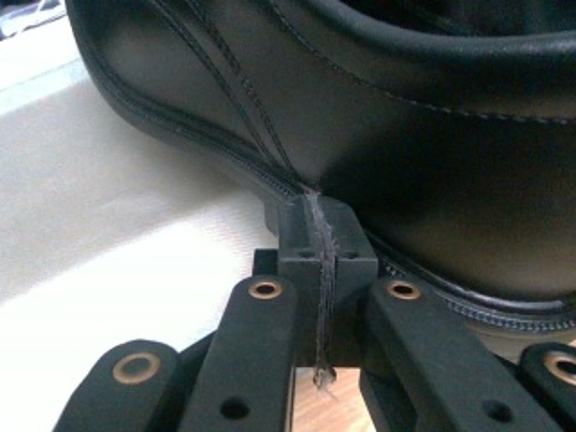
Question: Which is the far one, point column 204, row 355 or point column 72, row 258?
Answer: point column 72, row 258

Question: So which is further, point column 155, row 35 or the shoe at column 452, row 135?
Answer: point column 155, row 35

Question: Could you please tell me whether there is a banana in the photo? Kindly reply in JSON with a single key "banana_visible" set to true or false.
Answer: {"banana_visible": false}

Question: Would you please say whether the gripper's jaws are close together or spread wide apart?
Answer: The gripper's jaws are close together.

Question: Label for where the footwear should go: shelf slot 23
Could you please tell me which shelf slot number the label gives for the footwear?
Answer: The label gives shelf slot 23 for the footwear.

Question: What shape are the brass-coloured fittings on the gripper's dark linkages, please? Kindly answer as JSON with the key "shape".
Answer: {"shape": "round"}

